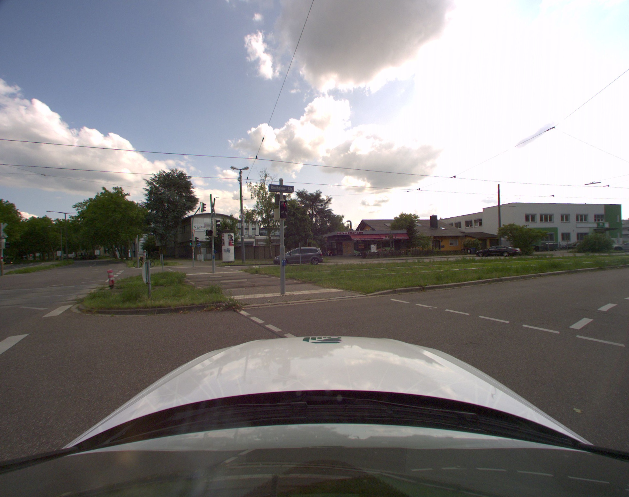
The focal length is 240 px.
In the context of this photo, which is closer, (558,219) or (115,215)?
(115,215)

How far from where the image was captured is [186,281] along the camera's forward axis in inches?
465

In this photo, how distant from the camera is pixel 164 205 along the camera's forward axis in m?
48.4

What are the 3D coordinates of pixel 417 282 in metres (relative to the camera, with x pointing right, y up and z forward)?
(3.53, -1.24, 8.42)

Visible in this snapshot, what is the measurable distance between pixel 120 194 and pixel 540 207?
77180 mm

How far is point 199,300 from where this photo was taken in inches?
239

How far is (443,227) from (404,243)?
15.3 m

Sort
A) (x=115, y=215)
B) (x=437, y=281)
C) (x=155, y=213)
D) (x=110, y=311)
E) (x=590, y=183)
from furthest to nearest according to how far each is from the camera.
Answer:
1. (x=155, y=213)
2. (x=115, y=215)
3. (x=590, y=183)
4. (x=437, y=281)
5. (x=110, y=311)

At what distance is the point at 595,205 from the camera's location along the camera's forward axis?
49279mm

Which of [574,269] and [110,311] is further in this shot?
[574,269]

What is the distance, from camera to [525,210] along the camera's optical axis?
45.3 m

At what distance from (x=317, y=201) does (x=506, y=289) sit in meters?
57.5

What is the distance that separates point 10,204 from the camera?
6079 centimetres

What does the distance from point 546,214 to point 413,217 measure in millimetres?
29755

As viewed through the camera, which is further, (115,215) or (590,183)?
(115,215)

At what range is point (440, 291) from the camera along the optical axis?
749cm

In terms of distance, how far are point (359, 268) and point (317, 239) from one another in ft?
144

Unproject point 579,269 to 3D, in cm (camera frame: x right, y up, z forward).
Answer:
(1273, -105, 1149)

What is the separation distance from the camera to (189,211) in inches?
1828

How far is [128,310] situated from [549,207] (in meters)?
65.4

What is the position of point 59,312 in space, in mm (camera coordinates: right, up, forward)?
(-6548, -1624, 5935)

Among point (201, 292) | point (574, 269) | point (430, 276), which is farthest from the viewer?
point (574, 269)

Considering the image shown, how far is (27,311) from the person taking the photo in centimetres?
626
